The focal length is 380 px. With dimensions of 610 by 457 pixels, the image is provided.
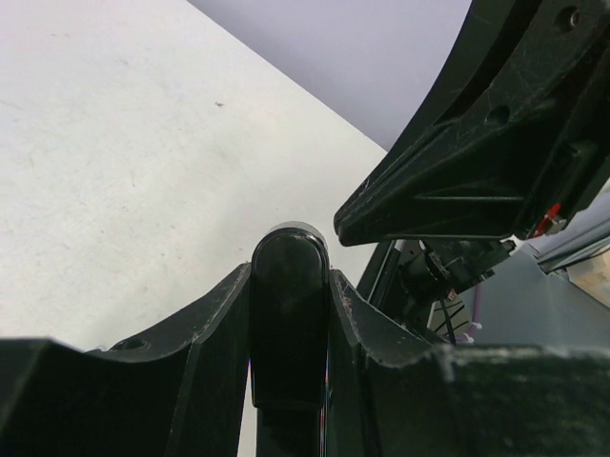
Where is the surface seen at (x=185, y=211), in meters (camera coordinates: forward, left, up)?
(0.439, 0.138, 0.024)

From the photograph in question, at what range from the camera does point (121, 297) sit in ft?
1.173

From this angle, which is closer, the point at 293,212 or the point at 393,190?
the point at 393,190

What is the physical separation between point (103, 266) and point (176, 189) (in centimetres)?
12.8

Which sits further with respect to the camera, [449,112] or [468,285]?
[468,285]

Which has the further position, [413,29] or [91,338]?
[413,29]

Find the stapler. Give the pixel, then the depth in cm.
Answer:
(289, 314), 9.5 cm

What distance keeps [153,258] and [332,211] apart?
258 millimetres

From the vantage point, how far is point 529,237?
16.7 cm

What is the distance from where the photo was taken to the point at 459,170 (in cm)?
15.2

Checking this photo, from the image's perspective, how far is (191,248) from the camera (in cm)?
41.8

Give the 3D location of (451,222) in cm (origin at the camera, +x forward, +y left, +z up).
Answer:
(17.3, -6.9, 0.5)

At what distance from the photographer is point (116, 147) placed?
44.6 cm

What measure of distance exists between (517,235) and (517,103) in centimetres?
6.8

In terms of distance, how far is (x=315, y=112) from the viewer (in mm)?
666

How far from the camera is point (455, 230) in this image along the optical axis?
0.567 ft

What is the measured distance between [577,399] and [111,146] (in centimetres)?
49.7

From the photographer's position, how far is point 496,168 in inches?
6.13
